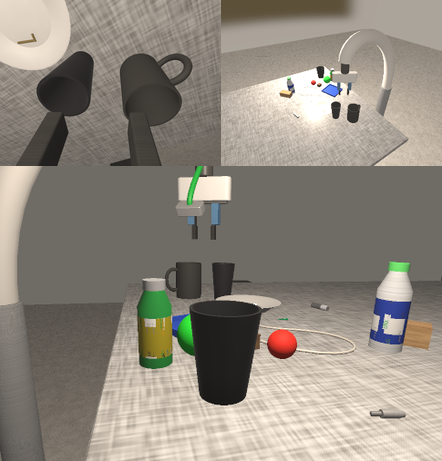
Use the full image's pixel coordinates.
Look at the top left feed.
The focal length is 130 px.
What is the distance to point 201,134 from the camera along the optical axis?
1.167 feet

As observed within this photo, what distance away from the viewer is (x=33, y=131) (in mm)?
363

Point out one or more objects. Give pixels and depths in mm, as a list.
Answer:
- hex key (28, 41): 222 mm
- plate (37, 23): 210 mm
- cup (67, 89): 211 mm
- mug (151, 96): 237 mm

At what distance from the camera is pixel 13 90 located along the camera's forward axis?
28.8 centimetres

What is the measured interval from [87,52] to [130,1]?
0.356 ft

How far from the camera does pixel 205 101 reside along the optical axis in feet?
0.97

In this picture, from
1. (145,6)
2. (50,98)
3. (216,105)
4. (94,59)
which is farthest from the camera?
(216,105)

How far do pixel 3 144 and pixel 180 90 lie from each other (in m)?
0.53

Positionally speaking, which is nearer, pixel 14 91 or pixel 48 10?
pixel 48 10

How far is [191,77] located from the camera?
26.2 centimetres

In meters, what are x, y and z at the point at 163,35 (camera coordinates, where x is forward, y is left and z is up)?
(0.220, -0.090, 0.082)

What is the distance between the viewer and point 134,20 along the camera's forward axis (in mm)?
209

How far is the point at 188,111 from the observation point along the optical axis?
311mm

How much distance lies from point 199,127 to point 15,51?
1.490ft

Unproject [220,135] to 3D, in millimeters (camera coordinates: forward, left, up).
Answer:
(1743, -1491, -707)

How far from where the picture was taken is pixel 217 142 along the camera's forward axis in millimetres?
1824

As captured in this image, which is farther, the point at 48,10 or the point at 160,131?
the point at 160,131

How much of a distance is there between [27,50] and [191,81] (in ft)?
1.06
